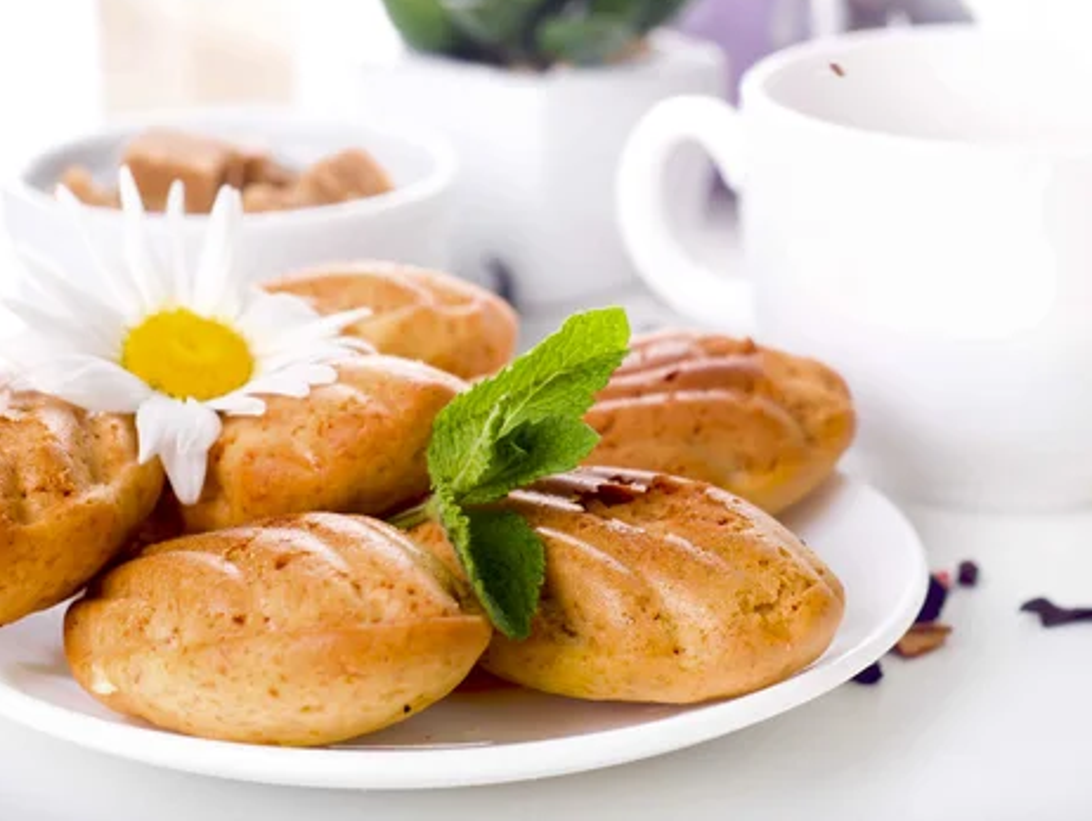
In real life, the white bowl located at (263,233) is about ten centimetres long.
In real life, the white flower pot located at (542,157) is about nine centimetres long.
Of the two, the brown sugar cube located at (180,164) and the large white cup located at (984,247), the farther is the brown sugar cube.
The white bowl located at (263,233) and the white flower pot located at (542,157) are eleven centimetres apart.
Looking at the mint sprig located at (518,455) and the white flower pot located at (542,157), what sits nearer the lens is the mint sprig.
